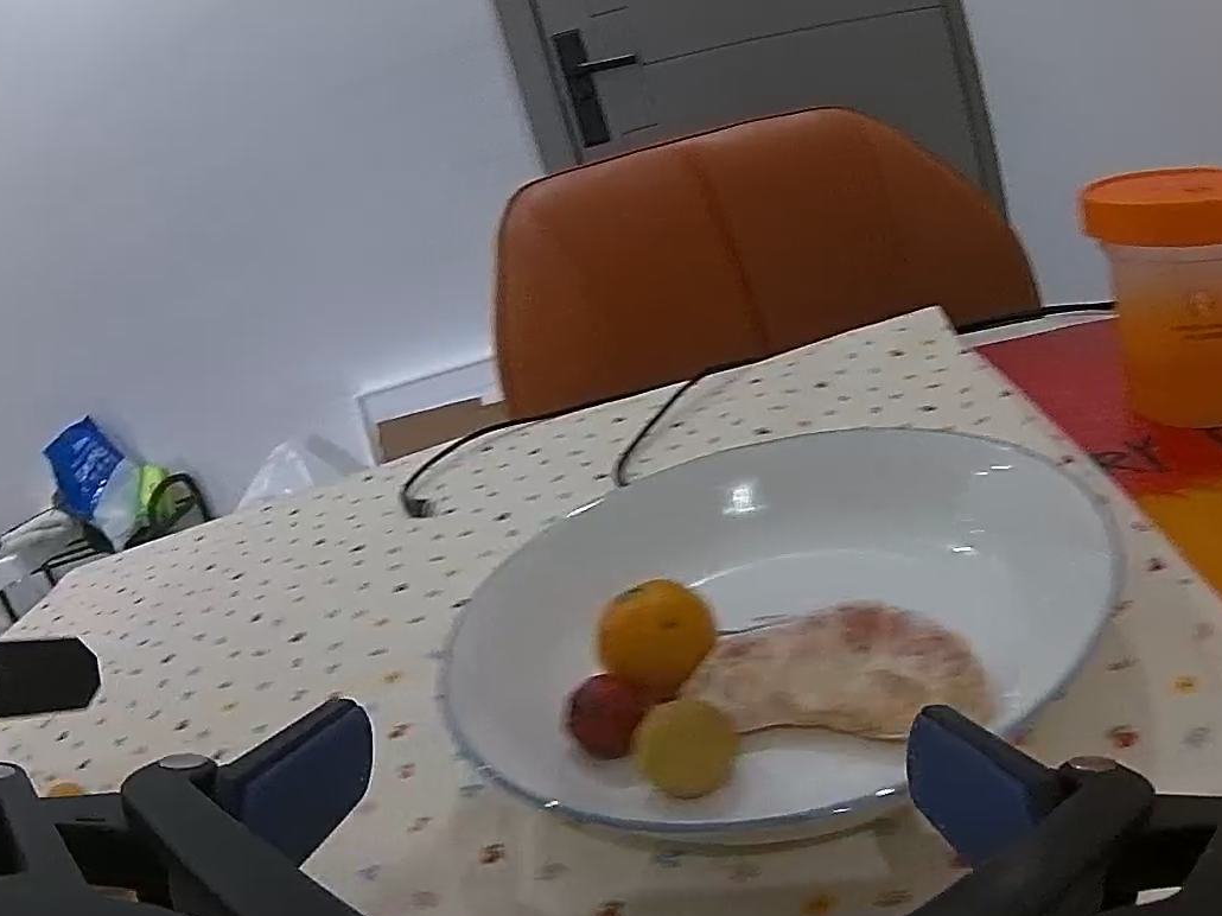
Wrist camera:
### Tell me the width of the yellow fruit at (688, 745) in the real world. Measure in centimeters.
2.8 cm

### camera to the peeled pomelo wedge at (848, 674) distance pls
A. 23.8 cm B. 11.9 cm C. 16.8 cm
A

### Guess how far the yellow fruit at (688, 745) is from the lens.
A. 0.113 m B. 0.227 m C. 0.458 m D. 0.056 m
B

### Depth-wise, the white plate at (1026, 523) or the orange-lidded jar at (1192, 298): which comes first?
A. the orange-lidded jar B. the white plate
B

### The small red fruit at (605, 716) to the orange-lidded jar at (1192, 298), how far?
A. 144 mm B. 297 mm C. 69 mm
B

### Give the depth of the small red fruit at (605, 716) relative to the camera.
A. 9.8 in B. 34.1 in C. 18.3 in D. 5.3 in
A

